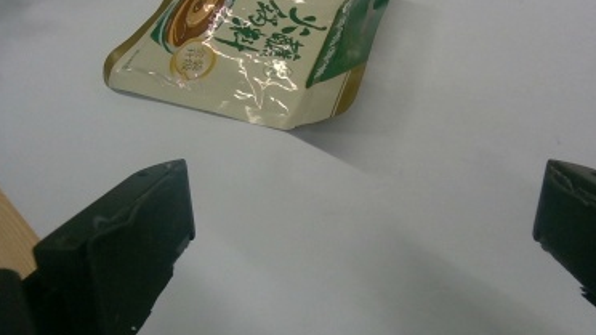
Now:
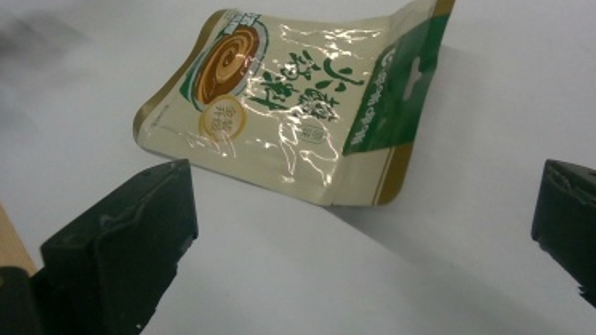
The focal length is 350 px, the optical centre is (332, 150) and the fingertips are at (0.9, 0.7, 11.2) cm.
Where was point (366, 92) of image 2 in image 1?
[328, 36]
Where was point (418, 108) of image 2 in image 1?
[371, 35]
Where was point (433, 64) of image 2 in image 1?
[385, 1]
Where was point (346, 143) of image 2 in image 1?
[309, 77]
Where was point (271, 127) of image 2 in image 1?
[240, 66]
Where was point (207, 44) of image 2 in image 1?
out of view
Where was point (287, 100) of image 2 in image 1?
[255, 42]
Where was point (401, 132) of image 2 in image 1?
[356, 57]
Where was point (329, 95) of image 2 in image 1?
[294, 38]
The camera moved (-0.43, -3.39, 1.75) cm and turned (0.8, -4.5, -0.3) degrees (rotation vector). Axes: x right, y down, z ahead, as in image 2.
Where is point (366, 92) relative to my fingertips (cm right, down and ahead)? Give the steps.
Same point in image 1: (328, 36)
Lens distortion: small
With the camera's turn undone = (328, 36) rotated by (-0.8, 4.5, 0.3) degrees = (356, 41)
Shift in y = 41 - 92 = -51 px
Pixels from centre = 41 - 150 = -109 px
Depth = (focal length * move down - pixels from centre * move ahead) / shift = (350 * (-3.39) - (-109) * 1.75) / (-51) = (-1186.5 - (-190.75)) / (-51) = -995.75 / (-51) = 19.5 cm
Right of the camera = (x - centre x) * depth / focal length = (366 - 332) * 19.5 / 350 = 1.9 cm
Down from the camera = (y - centre y) * depth / focal length = (92 - 150) * 19.5 / 350 = -3.2 cm
Offset = (right, down, depth) - fingertips = (1.9, -3.2, 19.5) - (0.9, 0.7, 11.2) = (1.0, -3.9, 8.3) cm
Between the fingers? no
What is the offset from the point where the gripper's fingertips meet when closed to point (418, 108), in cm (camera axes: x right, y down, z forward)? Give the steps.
Same point in image 1: (371, 35)
Lens distortion: small
With the camera's turn undone = (371, 35) rotated by (-0.8, 4.5, 0.3) degrees = (399, 39)
Shift in y = 39 - 108 = -69 px
Pixels from centre = 39 - 150 = -111 px
Depth = (focal length * move down - pixels from centre * move ahead) / shift = (350 * (-3.39) - (-111) * 1.75) / (-69) = (-1186.5 - (-194.25)) / (-69) = -992.25 / (-69) = 14.4 cm
Right of the camera = (x - centre x) * depth / focal length = (418 - 332) * 14.4 / 350 = 3.5 cm
Down from the camera = (y - centre y) * depth / focal length = (108 - 150) * 14.4 / 350 = -1.7 cm
Offset = (right, down, depth) - fingertips = (3.5, -1.7, 14.4) - (0.9, 0.7, 11.2) = (2.6, -2.4, 3.2) cm
Between the fingers? no
